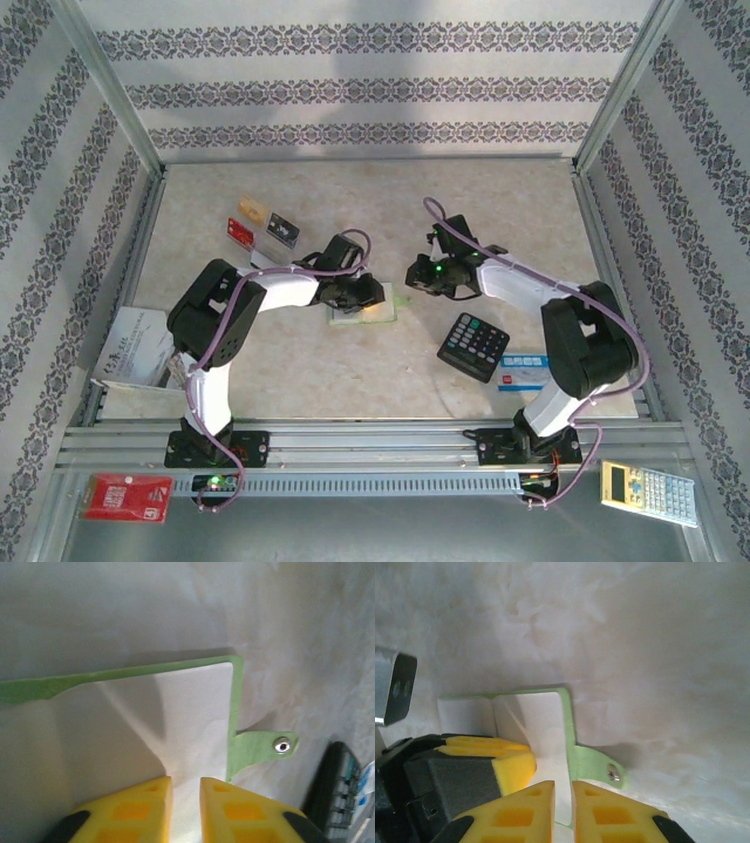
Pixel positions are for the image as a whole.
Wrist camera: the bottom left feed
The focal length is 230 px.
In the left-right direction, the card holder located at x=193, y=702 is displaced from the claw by 0.3 centimeters to the right.
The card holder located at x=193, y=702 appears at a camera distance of 9.3 centimeters.
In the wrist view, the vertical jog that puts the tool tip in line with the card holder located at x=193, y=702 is 3.2 centimeters up.
